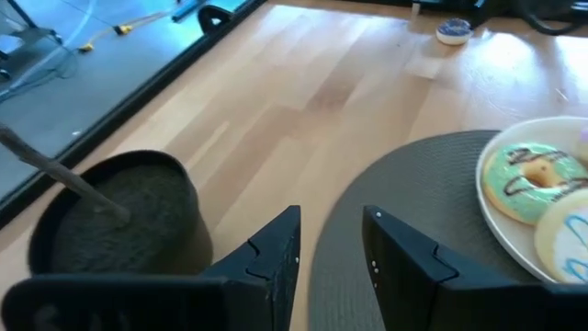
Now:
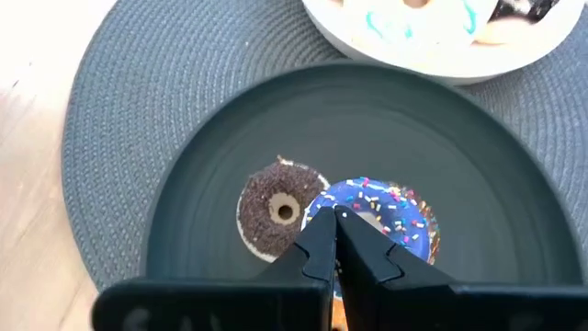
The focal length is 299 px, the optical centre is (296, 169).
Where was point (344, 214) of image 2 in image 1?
on the gripper
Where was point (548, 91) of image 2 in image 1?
out of view
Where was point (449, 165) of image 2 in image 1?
out of view
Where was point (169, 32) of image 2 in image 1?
hidden
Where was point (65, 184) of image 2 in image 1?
out of view
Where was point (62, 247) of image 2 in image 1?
out of view
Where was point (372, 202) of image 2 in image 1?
out of view
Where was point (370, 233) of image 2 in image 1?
on the gripper
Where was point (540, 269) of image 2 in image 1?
out of view
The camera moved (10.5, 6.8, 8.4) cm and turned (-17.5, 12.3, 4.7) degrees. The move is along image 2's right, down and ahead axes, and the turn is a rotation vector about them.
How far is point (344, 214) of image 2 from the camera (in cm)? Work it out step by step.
Same point in image 1: it moves with the camera, so can't triangulate
Estimated depth ≈ 9.7 cm
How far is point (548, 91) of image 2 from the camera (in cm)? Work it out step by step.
Same point in image 1: out of view, so can't triangulate
Estimated depth ≈ 19.7 cm
